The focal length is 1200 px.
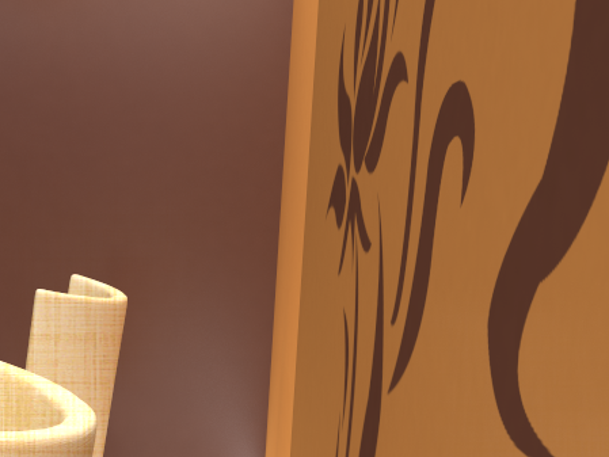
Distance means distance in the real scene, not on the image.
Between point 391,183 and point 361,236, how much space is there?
1.11 feet

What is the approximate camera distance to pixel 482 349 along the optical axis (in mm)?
1088

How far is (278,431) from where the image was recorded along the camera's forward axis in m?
4.16

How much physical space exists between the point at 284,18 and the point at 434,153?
3685 millimetres

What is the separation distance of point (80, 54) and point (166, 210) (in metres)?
0.74

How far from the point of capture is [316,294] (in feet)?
9.55

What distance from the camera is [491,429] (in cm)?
103

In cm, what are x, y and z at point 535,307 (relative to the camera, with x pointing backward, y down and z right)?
(-92, 6, 17)

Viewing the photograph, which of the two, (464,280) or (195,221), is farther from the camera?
(195,221)

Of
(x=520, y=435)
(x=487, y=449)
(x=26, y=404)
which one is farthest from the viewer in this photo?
(x=26, y=404)

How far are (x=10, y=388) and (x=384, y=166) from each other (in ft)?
2.37

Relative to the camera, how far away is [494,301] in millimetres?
1051

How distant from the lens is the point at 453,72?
1.30 metres

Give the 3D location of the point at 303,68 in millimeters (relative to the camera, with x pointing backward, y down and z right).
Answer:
(-4027, -533, -6)

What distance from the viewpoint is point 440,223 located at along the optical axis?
133 cm

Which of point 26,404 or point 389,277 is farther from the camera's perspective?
point 26,404

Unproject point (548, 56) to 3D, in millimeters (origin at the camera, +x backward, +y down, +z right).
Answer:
(-923, -129, 180)

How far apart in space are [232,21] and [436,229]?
374cm

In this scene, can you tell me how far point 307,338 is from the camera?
3.13 metres

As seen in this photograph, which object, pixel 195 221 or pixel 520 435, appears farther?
pixel 195 221

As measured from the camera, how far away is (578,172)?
32.7 inches

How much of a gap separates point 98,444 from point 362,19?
1.91 metres

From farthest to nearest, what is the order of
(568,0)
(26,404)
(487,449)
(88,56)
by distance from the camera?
(88,56) > (26,404) > (487,449) > (568,0)
